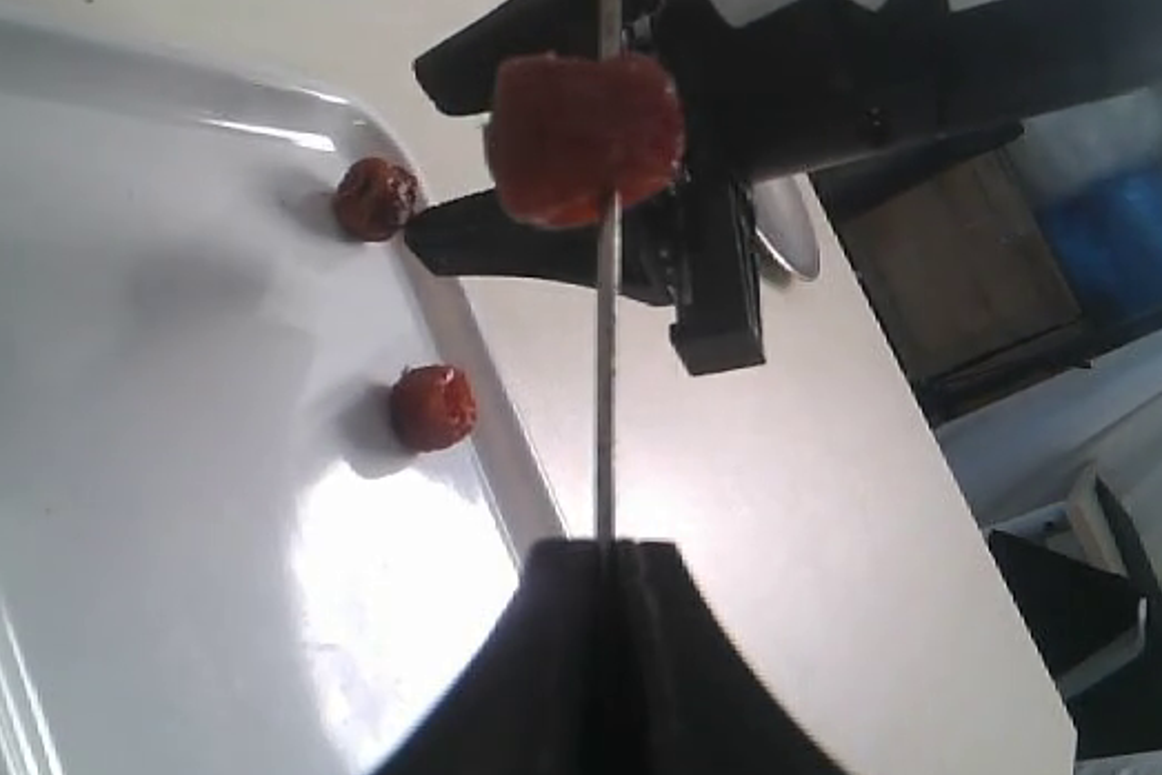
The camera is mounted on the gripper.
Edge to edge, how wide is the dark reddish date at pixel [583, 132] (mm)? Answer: 21 millimetres
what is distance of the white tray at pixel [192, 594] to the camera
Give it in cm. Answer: 22.8 centimetres
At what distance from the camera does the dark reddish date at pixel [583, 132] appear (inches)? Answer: 4.6 inches
